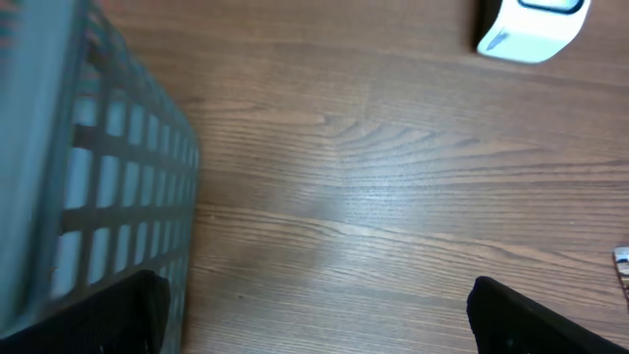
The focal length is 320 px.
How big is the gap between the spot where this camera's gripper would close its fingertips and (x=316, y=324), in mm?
292

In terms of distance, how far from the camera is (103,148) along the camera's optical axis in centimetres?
15.4

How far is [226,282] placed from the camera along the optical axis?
35.7cm

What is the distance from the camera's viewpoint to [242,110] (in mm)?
376

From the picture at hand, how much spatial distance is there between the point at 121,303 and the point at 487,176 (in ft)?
1.294

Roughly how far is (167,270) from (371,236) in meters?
0.213

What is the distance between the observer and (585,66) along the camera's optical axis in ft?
1.297

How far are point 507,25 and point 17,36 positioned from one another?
1.309ft

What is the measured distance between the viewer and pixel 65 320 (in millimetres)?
64

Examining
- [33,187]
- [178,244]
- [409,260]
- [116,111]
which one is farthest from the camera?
[409,260]

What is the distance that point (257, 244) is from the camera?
362 mm

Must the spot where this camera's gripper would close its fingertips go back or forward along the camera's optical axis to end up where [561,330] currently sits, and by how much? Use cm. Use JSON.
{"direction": "back", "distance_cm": 3.2}

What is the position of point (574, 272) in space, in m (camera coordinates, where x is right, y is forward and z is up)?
(0.304, 0.372, -0.111)

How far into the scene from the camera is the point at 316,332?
356 mm

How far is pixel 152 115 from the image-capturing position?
0.716ft

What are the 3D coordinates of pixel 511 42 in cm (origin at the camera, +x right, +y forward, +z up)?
(22.0, 35.6, 15.3)

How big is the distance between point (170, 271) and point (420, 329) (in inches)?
10.78

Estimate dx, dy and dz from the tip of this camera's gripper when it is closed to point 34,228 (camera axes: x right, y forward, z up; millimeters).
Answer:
(-91, 8, 17)

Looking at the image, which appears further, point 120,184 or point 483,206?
point 483,206

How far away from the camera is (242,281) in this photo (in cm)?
35.8

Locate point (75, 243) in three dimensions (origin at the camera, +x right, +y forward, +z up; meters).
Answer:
(-0.102, 0.134, -0.028)

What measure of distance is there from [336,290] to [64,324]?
0.322 meters

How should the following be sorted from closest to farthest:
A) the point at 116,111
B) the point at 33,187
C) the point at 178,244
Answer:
the point at 33,187
the point at 116,111
the point at 178,244

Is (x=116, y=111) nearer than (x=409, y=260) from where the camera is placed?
Yes

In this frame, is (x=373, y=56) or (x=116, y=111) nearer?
(x=116, y=111)

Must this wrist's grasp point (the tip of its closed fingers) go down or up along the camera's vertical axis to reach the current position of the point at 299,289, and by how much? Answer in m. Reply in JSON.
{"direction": "down", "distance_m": 0.092}

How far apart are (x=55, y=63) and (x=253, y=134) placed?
26.7 centimetres
